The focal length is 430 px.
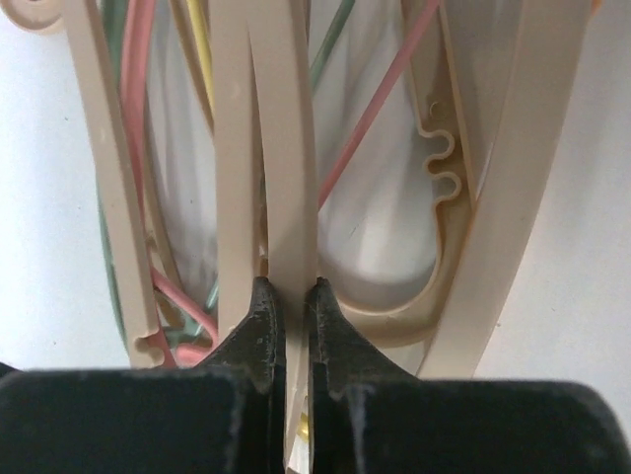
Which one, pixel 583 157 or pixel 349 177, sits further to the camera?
pixel 349 177

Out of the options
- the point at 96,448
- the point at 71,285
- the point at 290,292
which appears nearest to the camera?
the point at 96,448

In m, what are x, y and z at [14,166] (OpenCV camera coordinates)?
(-0.190, -0.044, 0.261)

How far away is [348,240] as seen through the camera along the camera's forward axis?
0.574ft

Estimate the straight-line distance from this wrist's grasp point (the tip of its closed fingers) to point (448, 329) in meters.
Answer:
0.06

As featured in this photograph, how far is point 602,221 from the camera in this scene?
0.14 meters

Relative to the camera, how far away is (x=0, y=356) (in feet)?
0.98

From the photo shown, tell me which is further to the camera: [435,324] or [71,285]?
[71,285]

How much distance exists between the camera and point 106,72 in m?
0.19

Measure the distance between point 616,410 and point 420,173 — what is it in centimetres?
10.4

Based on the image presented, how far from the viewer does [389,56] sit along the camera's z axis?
158 mm

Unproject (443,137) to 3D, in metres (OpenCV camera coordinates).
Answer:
(0.046, -0.036, 0.154)

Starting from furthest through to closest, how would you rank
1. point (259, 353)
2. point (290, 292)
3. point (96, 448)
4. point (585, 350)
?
point (585, 350)
point (290, 292)
point (259, 353)
point (96, 448)

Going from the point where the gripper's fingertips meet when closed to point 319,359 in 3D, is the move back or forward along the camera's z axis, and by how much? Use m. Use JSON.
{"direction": "back", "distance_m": 0.070}

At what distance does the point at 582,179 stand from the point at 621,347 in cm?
5.7

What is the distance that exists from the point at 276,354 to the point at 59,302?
235 mm

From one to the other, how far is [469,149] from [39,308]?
0.28 metres

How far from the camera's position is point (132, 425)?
3.1 centimetres

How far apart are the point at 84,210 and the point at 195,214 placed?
0.267 ft

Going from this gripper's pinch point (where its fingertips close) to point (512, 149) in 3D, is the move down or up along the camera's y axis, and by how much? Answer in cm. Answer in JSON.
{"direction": "up", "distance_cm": 4.4}

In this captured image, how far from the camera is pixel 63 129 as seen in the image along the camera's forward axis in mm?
237

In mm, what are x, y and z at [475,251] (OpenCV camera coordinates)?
(54, 5, 144)

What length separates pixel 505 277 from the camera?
0.14m

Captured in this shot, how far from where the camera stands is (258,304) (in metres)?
0.11

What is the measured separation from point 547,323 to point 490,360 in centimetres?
2.4

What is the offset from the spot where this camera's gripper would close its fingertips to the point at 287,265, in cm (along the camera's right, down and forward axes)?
(-0.3, -0.8, -2.0)

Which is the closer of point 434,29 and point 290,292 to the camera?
point 290,292
